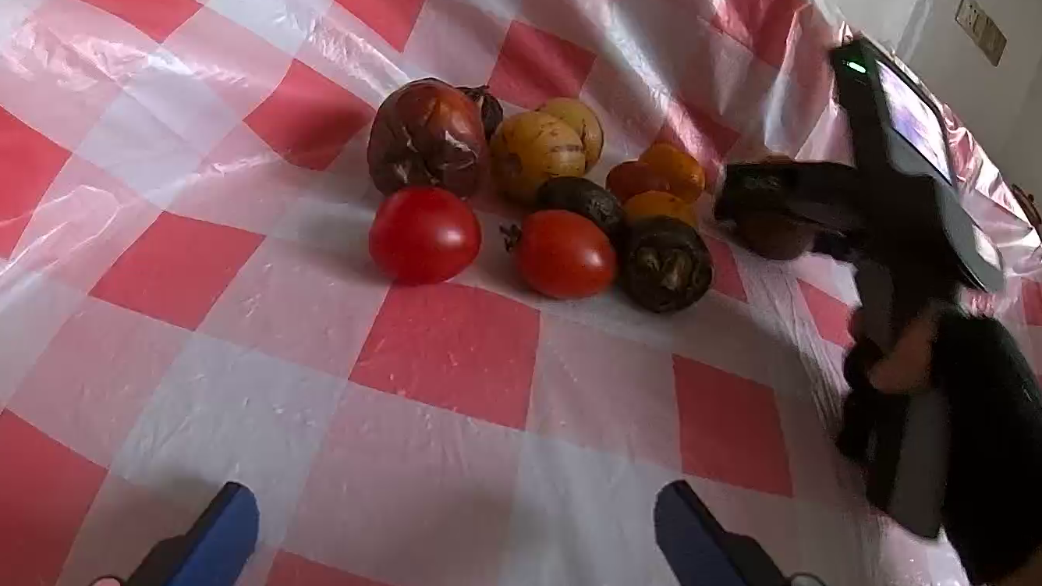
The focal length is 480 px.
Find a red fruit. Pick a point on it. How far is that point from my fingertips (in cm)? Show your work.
Where the fingertips would meet: pixel (457, 478), depth ≈ 13.1 cm
Red fruit: pixel (423, 236), depth ≈ 15.7 cm
Forward = object depth - fingertip depth = 15.7 - 13.1 = 2.6 cm
Right of the fingertips ≈ -1.1 cm
Down from the fingertips ≈ -7.4 cm
Total distance = √(forward² + right² + down²) = √(2.6² + (-1.1)² + (-7.4)²) = 7.9 cm
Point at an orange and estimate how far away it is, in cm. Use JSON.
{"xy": [678, 169], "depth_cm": 23.6}
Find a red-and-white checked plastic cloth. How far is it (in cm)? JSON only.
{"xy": [111, 296], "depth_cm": 14.4}
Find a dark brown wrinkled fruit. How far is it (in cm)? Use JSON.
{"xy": [427, 137], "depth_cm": 17.1}
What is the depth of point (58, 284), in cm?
14.1
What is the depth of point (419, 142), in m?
0.17
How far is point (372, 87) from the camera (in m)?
0.23
